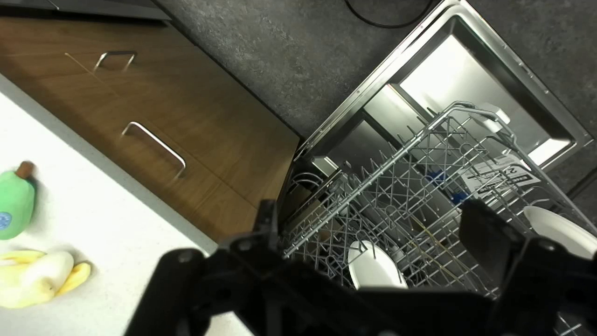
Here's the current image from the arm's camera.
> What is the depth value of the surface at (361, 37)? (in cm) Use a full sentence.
From where the picture was taken, the surface at (361, 37) is about 111.4 centimeters away.
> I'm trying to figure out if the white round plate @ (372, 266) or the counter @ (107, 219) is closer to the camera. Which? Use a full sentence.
In this photo, of the white round plate @ (372, 266) and the counter @ (107, 219), the one closer to the camera is the counter.
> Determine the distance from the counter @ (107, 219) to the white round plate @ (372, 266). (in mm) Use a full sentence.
The white round plate @ (372, 266) lies at a distance from the counter @ (107, 219) of about 467 millimeters.
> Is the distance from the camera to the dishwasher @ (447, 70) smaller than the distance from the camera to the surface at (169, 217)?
No
